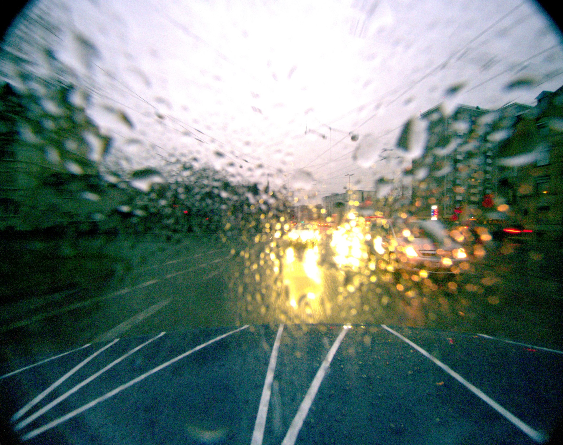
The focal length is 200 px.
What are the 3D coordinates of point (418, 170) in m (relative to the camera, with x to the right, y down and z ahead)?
(52.50, -20.85, 76.27)

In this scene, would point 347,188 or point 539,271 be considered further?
point 347,188

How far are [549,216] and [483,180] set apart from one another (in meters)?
64.8

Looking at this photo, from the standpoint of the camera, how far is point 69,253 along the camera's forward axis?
31.4 feet

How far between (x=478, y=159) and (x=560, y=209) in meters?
63.6

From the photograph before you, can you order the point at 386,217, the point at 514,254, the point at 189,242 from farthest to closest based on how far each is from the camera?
the point at 386,217 → the point at 189,242 → the point at 514,254

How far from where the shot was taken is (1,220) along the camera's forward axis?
82.3 feet

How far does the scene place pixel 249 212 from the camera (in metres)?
35.8

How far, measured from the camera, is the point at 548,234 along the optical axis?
23252mm

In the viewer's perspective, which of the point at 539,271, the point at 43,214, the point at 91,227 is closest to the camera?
the point at 539,271

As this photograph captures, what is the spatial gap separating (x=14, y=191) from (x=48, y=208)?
12.7 feet

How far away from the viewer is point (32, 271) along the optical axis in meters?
5.92

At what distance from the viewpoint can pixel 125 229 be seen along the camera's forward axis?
27.8 m

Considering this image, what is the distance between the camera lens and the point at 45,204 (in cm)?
2596

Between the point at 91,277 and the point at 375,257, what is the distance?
9033 millimetres

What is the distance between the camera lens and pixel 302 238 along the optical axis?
44.4 ft

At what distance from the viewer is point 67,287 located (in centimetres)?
489

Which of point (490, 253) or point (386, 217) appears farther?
point (386, 217)

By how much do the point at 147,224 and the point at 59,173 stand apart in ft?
47.8

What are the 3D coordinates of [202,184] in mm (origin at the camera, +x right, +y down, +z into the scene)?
(-11540, -5775, 28603)

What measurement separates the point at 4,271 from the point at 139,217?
2521 cm

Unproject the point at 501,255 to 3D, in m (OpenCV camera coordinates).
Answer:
(10.96, 1.55, 9.92)

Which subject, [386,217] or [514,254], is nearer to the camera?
[514,254]
